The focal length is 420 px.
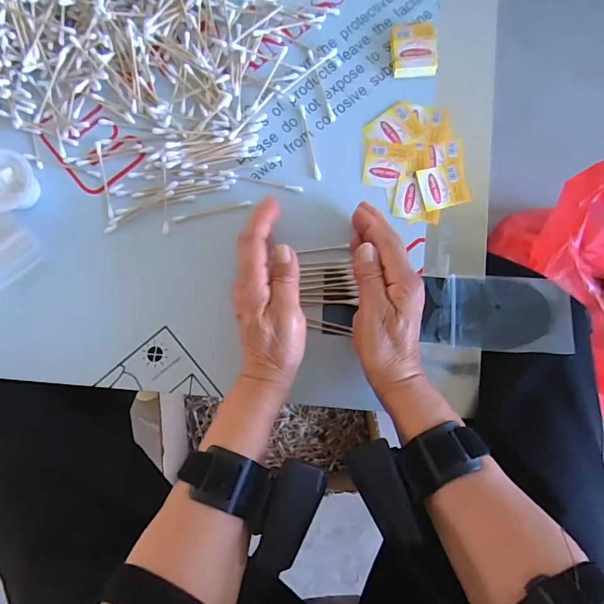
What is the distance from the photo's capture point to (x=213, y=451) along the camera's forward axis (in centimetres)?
28.2

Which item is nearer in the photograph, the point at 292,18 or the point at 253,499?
the point at 253,499

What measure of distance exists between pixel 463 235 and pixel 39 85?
419 mm

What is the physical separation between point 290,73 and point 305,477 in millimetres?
358

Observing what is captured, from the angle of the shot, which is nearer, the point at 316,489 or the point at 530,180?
the point at 316,489

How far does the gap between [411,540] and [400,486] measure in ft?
0.11

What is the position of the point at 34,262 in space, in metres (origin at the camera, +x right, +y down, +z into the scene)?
(-0.247, -0.036, 0.385)

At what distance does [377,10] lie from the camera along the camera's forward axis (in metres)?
0.41

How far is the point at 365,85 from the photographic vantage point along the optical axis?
1.318 ft

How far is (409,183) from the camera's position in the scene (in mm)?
391

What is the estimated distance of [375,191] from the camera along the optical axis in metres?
0.39

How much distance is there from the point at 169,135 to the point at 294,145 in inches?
4.58

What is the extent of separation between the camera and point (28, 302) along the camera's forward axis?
1.256ft

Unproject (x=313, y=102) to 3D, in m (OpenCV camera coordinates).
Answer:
(0.011, -0.191, 0.399)

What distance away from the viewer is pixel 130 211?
387mm

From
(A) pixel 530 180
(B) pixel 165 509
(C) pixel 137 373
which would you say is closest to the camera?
(B) pixel 165 509

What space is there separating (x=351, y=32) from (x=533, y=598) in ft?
1.54

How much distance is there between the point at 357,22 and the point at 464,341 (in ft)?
1.06

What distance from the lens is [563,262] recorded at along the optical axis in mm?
616

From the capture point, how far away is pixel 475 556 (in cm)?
25.8

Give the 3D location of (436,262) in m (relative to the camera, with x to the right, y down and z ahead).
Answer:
(0.124, -0.036, 0.385)

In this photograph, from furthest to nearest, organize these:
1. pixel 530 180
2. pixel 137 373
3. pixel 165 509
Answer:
1. pixel 530 180
2. pixel 137 373
3. pixel 165 509

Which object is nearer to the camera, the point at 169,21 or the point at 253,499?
the point at 253,499
